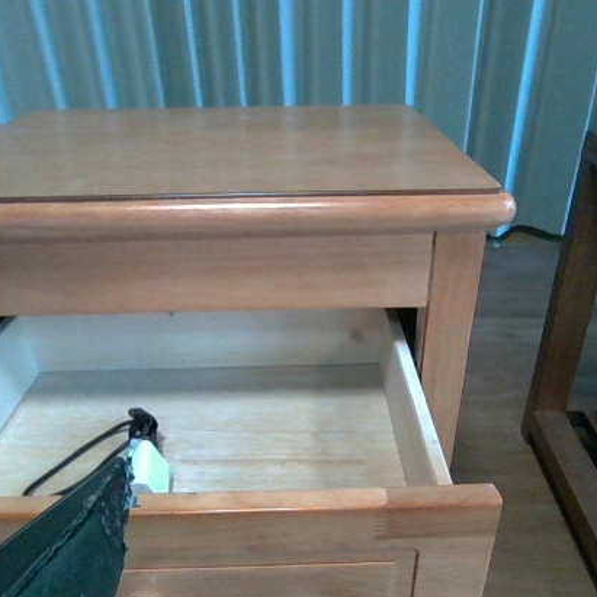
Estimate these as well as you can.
Q1. Advance the TCP 8cm along its approach direction: would it remain short of the drawer located at (314, 542)?
A1. yep

Q2. Estimate the sideways and vertical offset of the drawer located at (314, 542) from the gripper's line of sight. I need it in cm. A rough figure will do. Reply in plain English.
A2. Before approaching the drawer located at (314, 542), the arm must first move 1cm to the left and 16cm down.

